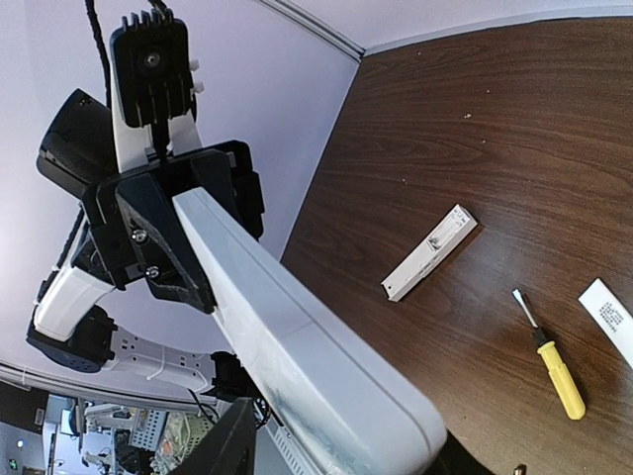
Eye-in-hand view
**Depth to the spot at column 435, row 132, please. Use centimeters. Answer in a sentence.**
Measured from the camera, the spot at column 435, row 132 is 47.7 cm away.

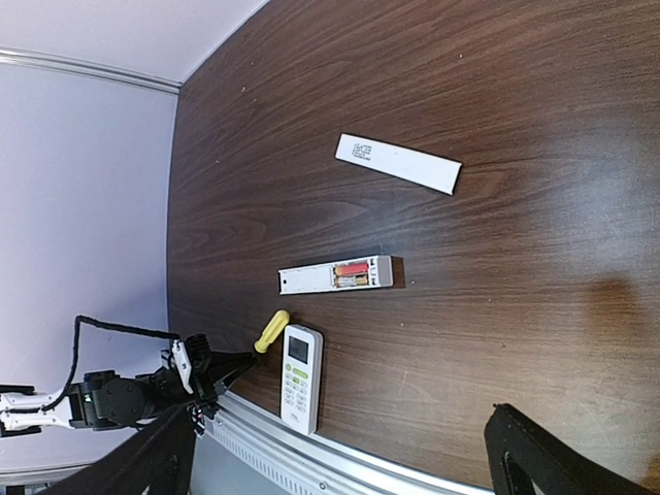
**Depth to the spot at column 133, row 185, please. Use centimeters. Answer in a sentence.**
Measured from the camera, the spot at column 133, row 185 is 77.8 cm away.

